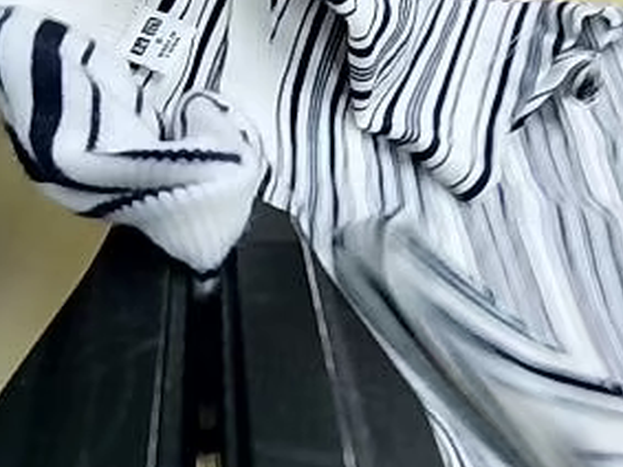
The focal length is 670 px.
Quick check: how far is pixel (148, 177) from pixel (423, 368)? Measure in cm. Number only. 13
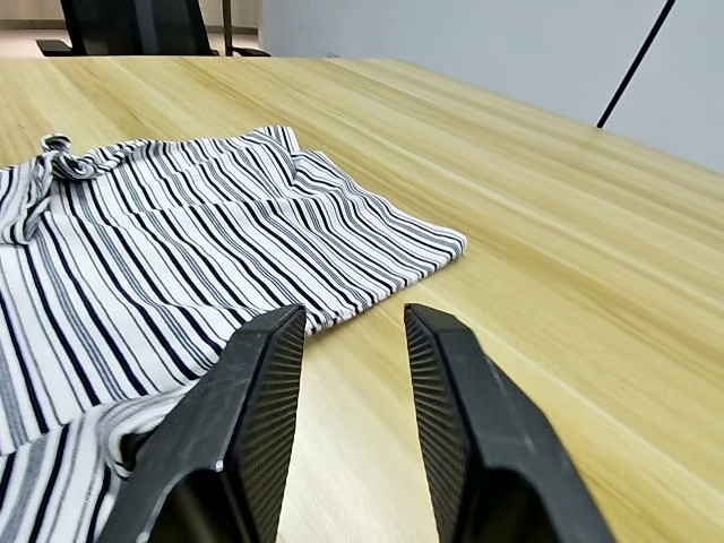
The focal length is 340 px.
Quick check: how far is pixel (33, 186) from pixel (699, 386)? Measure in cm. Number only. 48
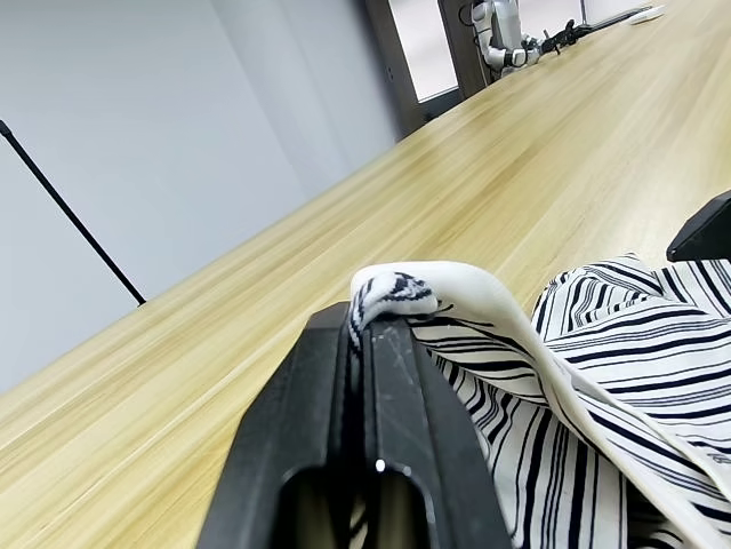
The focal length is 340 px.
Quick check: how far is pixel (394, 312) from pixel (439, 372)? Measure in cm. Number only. 2
